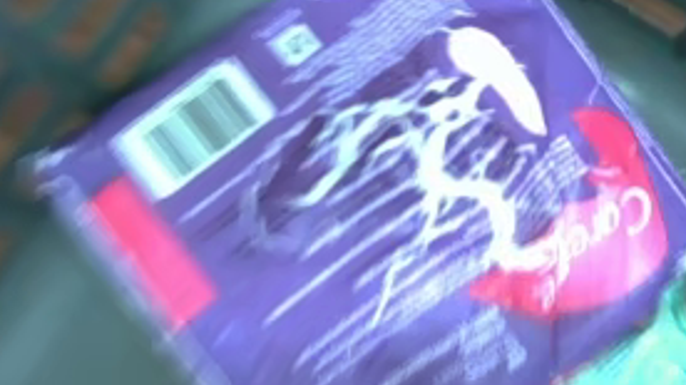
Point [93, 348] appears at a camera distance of 245 millimeters.
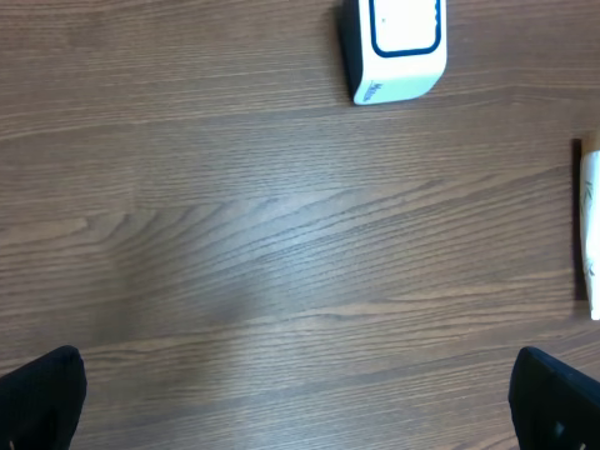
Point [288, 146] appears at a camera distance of 426 millimeters.
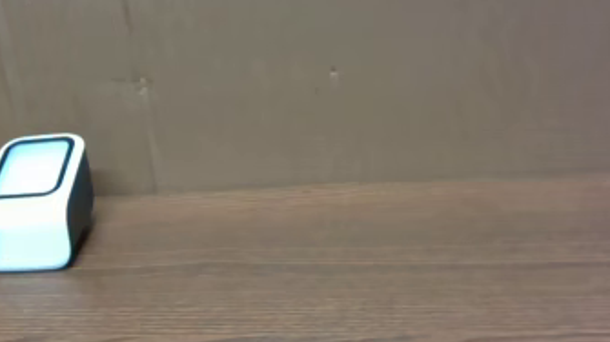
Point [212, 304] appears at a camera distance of 437 millimeters.
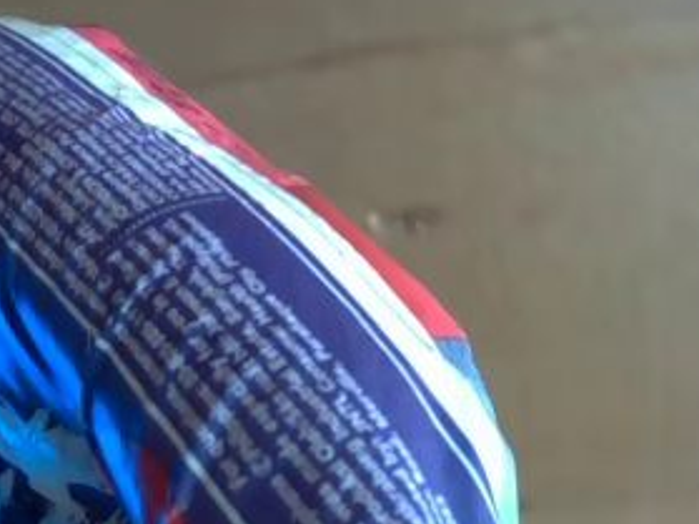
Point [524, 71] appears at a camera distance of 223 millimeters.
